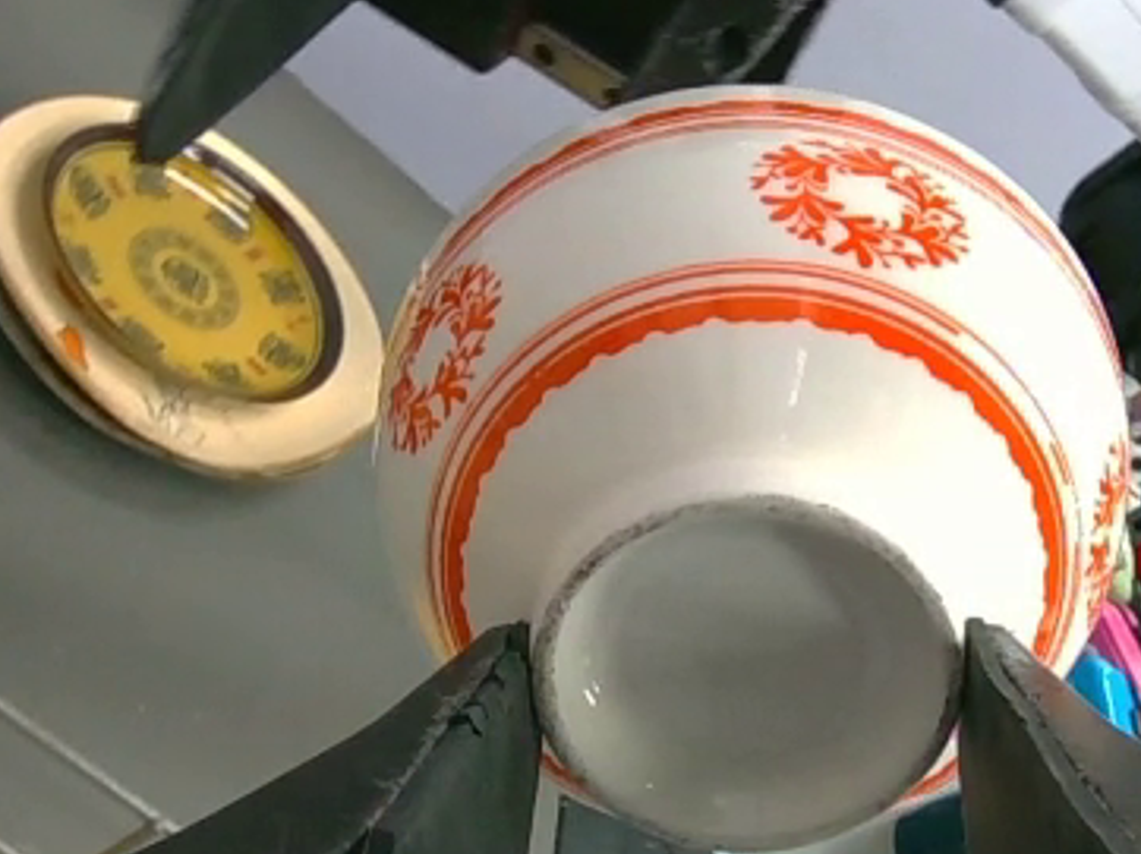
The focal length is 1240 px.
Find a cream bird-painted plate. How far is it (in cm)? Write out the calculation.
Location: (187, 304)
Endpoints: (2, 120), (336, 454)
Span in the image = √((336 - 2)² + (454 - 120)²) = 472 px
Physical span ≈ 19.6 cm
Depth = focal length · physical span / span in the image = 1240 · 19.6 / 472 = 51.5 cm
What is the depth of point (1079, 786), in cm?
9.3
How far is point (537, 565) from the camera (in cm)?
14.4
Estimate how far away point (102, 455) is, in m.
0.519
